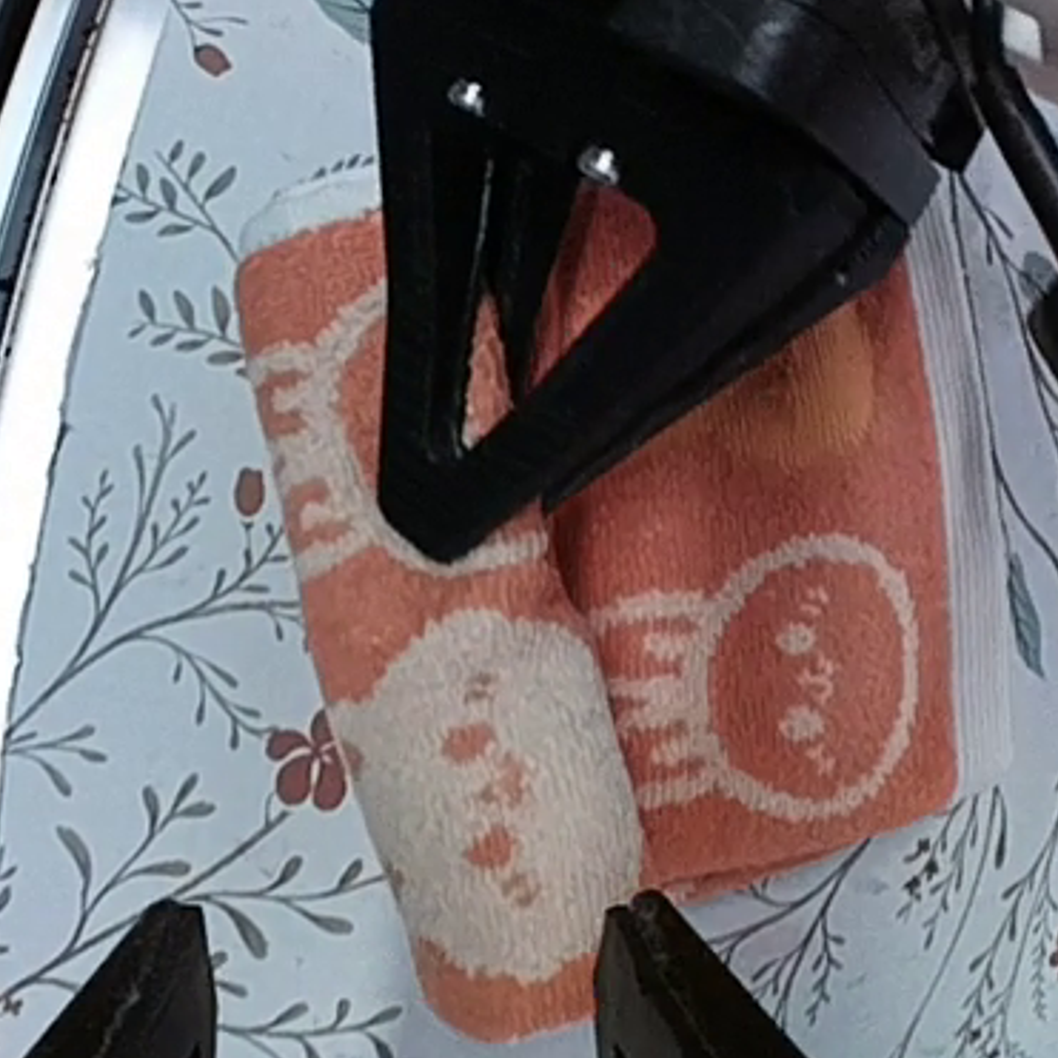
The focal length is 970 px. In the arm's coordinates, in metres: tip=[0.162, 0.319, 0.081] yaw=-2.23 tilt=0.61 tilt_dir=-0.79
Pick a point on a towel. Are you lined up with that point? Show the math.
Towel: pixel (714, 677)
Going straight down, the gripper lands at: (382, 858)
Gap right in the image ≈ 0.059 m
Gap up in the image ≈ 0.022 m
Image right, in the arm's axes = (cos(yaw), sin(yaw)) = (cos(-2.23), sin(-2.23)) = (-0.612, -0.790)
Image up, in the arm's axes = (-sin(yaw), cos(yaw)) = (0.790, -0.612)
Move = gap right · image right + gap up · image up = 0.059 · (-0.612, -0.790) + 0.022 · (0.790, -0.612) = (-0.019, -0.060) m
Goal = tip + move = (0.162, 0.319) + (-0.019, -0.060) = (0.143, 0.259) m
Length of the move = √((-0.019)² + (-0.060)²) = 0.063 m
Lined up (within 0.02 m)? 0.063 ≥ 0.02, so no
